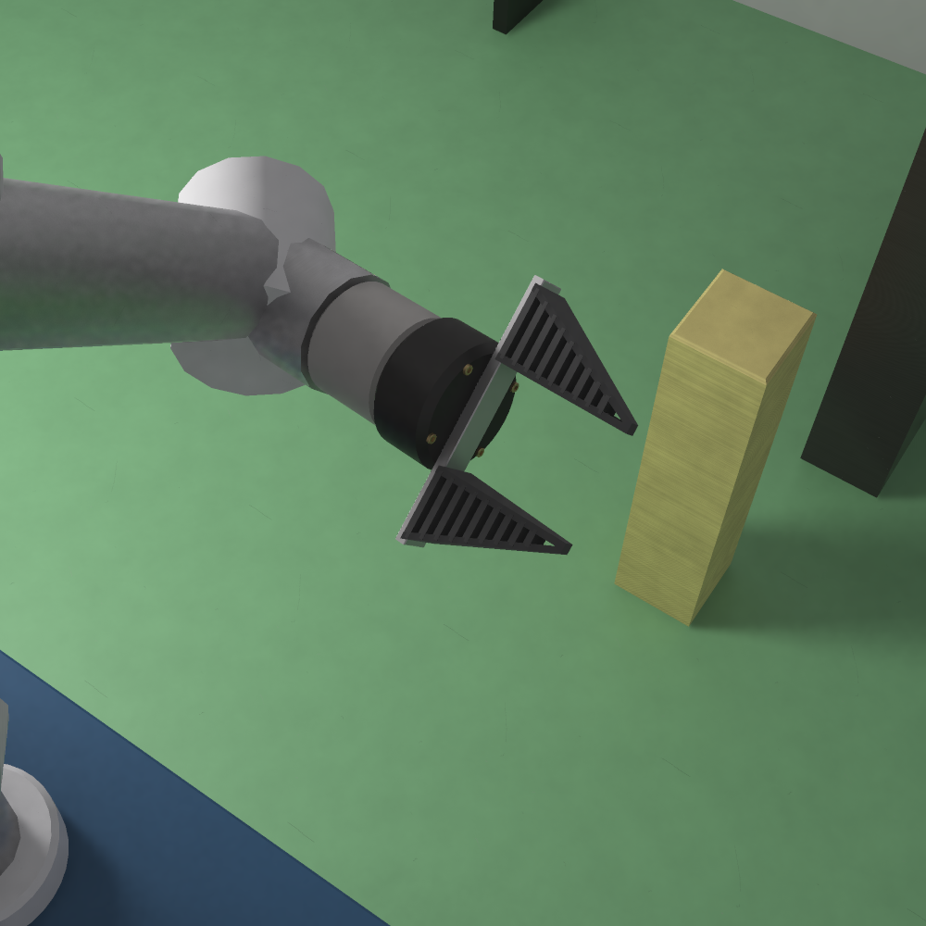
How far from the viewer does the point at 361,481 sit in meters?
1.96

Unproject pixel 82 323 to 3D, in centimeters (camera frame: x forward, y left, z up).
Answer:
(51.6, 14.2, 5.2)

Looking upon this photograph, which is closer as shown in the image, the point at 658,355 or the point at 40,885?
the point at 40,885

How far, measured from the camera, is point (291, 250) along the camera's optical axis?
25.93 inches

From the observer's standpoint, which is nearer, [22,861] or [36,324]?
[36,324]

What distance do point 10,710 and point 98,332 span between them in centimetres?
46.8

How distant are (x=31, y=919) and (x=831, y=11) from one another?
2227 millimetres

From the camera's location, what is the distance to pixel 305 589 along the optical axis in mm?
1850

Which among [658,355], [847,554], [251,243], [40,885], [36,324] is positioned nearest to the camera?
[36,324]

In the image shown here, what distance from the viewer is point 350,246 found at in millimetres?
2223

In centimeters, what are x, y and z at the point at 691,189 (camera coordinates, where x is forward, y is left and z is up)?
(232.0, -38.3, 46.0)

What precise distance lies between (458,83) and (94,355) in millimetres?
844

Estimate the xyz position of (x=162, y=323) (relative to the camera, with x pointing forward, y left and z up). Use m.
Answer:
(0.571, 0.124, 0.058)

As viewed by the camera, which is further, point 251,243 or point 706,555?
point 706,555

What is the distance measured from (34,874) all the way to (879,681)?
1.25 m

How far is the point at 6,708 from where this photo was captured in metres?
0.78

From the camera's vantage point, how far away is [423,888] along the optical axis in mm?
1618

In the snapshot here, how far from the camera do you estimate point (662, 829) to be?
5.470ft

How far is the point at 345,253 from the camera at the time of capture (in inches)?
87.17

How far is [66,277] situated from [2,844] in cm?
44.1

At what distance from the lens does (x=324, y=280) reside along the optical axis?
0.64 meters

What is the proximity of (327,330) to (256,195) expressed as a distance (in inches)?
3.56

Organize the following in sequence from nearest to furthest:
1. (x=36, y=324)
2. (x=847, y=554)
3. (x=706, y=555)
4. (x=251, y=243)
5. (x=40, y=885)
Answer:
(x=36, y=324)
(x=251, y=243)
(x=40, y=885)
(x=706, y=555)
(x=847, y=554)
